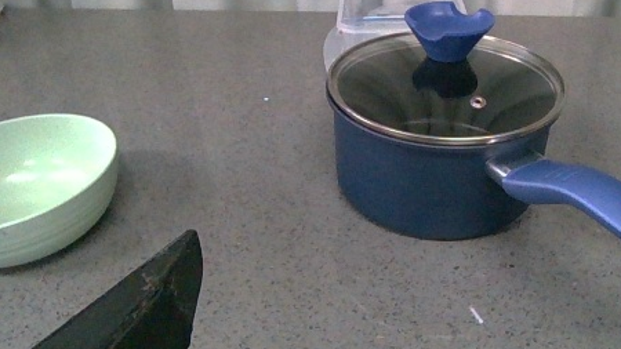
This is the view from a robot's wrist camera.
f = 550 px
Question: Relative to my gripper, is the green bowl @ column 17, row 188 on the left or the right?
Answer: Left

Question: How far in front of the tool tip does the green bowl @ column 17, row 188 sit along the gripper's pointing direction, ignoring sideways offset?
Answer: ~249 millimeters

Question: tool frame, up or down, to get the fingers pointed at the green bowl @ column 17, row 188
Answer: Down

